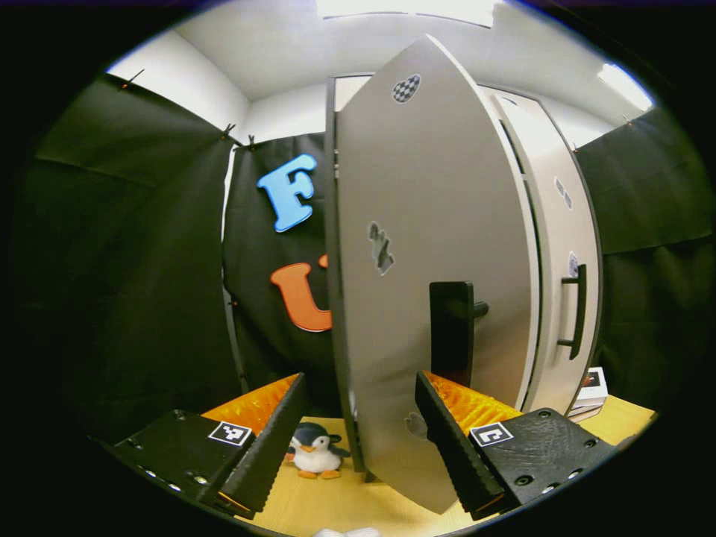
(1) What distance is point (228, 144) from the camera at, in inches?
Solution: 31.6 inches.
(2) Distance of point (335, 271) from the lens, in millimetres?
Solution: 329 millimetres.
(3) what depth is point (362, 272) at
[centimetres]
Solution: 29.0 centimetres.
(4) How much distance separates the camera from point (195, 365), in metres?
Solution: 0.593 metres.
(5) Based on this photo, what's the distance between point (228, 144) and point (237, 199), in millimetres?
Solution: 314 millimetres.
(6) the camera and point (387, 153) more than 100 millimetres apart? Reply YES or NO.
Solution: YES.
